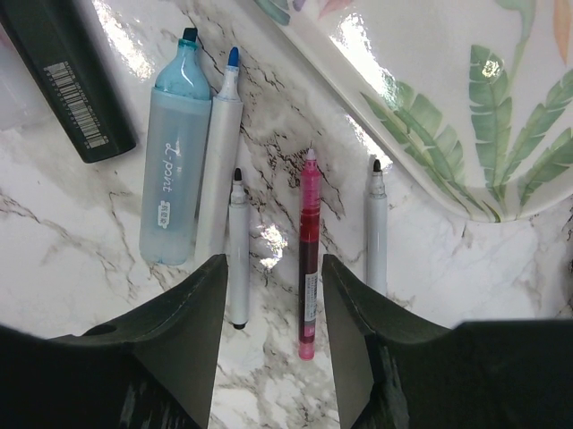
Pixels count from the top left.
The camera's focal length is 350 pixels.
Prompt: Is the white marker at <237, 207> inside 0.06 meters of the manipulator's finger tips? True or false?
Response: True.

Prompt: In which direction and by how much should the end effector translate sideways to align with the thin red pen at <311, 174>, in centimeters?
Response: Should be 1.6 centimeters to the right.

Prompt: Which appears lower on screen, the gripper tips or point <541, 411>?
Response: In the picture, point <541, 411> appears lower than the gripper tips.

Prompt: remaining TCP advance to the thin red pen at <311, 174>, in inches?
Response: Estimated 1.3 inches.

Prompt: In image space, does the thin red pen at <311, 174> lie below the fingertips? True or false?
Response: False.

